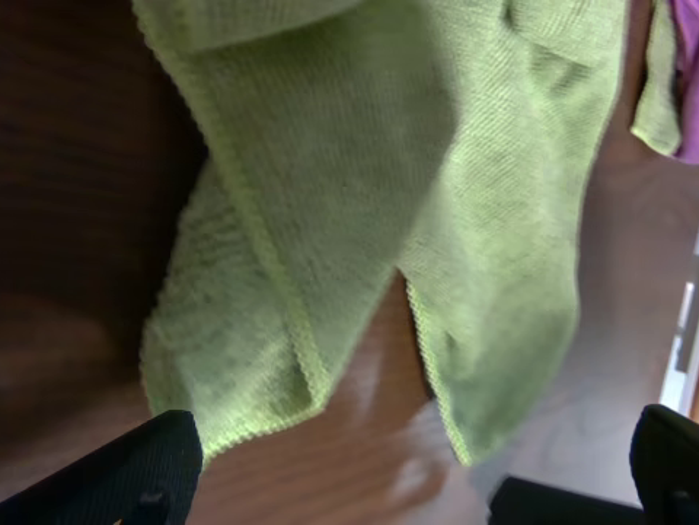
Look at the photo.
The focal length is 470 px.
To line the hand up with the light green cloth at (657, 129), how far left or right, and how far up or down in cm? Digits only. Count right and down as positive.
20.4, -0.2
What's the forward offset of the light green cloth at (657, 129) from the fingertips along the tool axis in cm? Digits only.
32.3
